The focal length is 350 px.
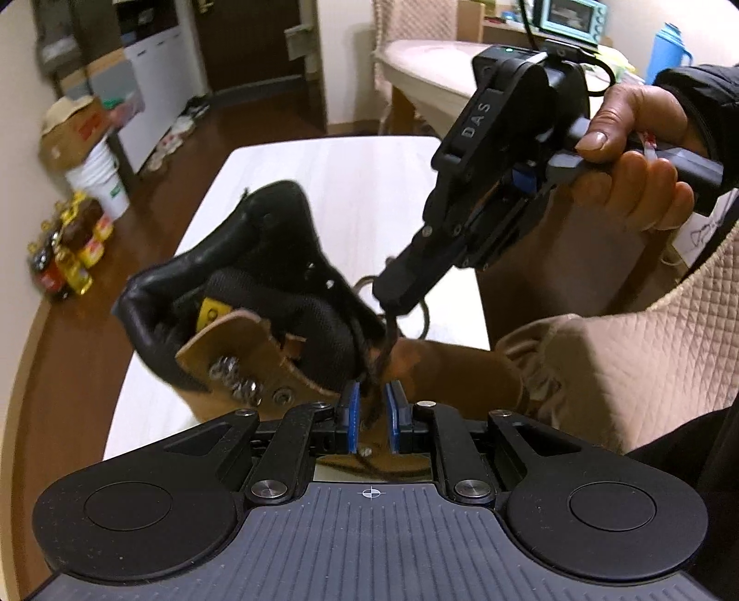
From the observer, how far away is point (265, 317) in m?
0.199

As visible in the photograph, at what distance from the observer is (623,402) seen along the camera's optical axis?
48.9 centimetres

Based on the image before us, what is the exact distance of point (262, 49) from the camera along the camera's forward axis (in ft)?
7.730

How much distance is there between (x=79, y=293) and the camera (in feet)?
3.999

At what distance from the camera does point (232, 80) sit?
255.7cm

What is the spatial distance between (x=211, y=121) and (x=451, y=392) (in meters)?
2.800

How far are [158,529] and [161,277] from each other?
0.178 metres

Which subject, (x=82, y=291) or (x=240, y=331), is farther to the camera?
(x=82, y=291)

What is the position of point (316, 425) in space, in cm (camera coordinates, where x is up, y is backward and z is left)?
(-3.4, -9.5, 1.5)

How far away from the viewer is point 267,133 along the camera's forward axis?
196.2cm

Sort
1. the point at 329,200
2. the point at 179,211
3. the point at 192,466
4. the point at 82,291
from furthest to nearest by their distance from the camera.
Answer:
the point at 179,211 > the point at 82,291 > the point at 329,200 > the point at 192,466

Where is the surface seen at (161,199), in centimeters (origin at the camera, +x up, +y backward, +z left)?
(58.3, -160.6, 114.6)

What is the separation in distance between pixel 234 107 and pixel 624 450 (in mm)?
3142

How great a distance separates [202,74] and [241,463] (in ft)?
11.728

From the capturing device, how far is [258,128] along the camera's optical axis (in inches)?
80.06

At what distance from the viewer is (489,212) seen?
0.580 feet

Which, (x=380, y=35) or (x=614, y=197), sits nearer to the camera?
(x=614, y=197)

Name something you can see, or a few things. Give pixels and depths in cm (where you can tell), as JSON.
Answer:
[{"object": "white bucket", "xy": [104, 180], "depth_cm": 138.5}, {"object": "cardboard box", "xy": [74, 134]}, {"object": "tan leather boot", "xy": [259, 333], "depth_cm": 14.0}, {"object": "bench", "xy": [331, 185], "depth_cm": 48.8}, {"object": "white table", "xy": [370, 185], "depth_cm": 48.2}]
